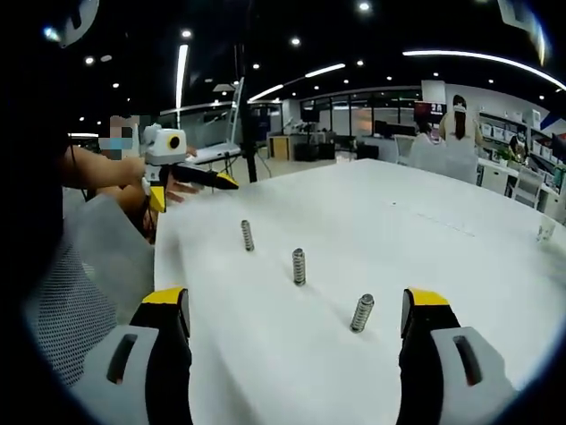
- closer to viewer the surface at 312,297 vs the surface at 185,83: the surface at 312,297
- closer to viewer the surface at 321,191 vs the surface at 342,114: the surface at 321,191
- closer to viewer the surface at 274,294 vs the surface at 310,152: the surface at 274,294
